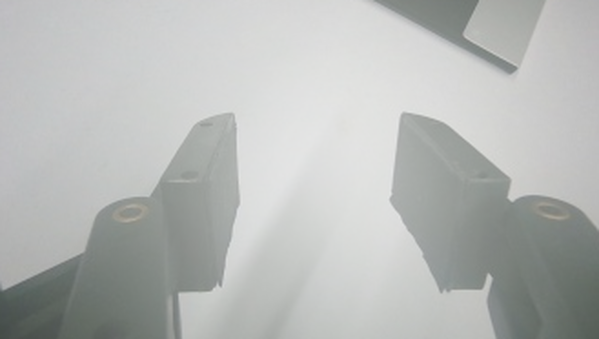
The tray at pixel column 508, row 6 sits 8 inches from the camera.
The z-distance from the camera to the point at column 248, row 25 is 7 inches.
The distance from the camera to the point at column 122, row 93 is 6 inches.
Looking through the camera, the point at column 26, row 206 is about 5 inches away.
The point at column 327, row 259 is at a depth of 5 inches.
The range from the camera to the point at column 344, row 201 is 6 inches.
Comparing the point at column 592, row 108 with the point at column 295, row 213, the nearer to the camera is the point at column 295, row 213.
